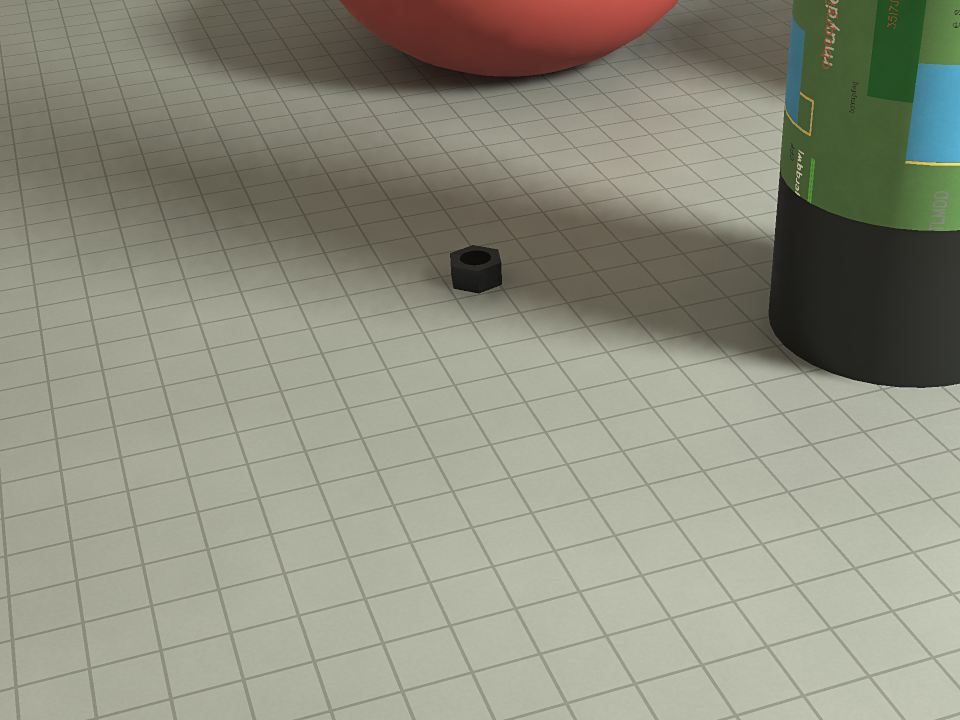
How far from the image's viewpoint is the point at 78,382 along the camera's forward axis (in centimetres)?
33.7

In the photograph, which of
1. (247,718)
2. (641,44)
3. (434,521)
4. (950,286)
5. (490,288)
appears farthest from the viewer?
(641,44)

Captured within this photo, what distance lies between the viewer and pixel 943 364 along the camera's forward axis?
31.8 centimetres

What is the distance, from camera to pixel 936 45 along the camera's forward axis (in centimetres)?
27.9

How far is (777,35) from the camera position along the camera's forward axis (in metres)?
0.523

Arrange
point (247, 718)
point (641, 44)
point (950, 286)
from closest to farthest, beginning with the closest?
point (247, 718) < point (950, 286) < point (641, 44)

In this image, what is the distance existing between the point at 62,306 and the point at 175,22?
9.01 inches

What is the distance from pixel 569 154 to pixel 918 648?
22.6cm

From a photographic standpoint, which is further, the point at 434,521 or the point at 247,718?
the point at 434,521

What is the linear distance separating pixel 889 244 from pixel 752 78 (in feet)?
0.646

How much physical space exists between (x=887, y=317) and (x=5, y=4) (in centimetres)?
42.6

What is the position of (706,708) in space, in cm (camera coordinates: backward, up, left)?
(-24.1, -6.0, -3.9)

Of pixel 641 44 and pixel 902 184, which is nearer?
pixel 902 184

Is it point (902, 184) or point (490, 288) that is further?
point (490, 288)

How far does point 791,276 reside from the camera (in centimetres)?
32.8

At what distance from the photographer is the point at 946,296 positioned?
0.308m

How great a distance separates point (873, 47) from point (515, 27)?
0.185 m

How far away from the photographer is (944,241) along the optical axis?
301 millimetres

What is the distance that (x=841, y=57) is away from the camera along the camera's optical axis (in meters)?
0.291

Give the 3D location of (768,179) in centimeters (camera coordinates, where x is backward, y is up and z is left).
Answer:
(-41.8, 5.4, -8.6)

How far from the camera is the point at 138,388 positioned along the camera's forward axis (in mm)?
334

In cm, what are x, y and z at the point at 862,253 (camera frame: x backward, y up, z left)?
(-30.8, 2.3, -8.4)

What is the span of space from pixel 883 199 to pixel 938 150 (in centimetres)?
1.6
